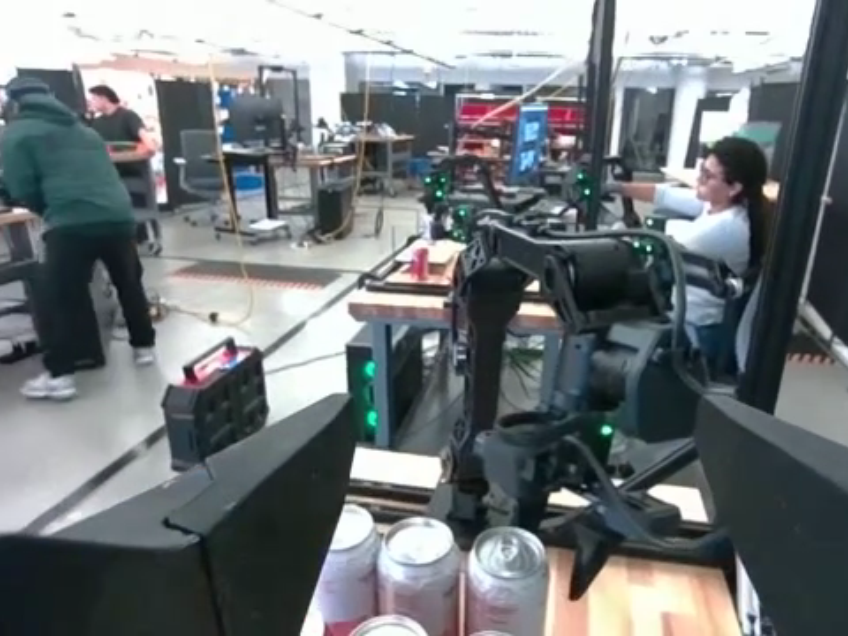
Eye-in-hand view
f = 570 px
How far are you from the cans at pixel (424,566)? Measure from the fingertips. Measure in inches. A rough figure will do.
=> It measures 14 in.
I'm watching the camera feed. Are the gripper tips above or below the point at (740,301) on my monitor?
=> In the shot, the gripper tips are below the point at (740,301).
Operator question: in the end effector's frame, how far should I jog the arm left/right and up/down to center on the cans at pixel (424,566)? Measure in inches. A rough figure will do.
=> Move 2 in to the left and 10 in down.
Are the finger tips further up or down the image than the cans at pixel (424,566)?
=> In the image, the finger tips appear further up.
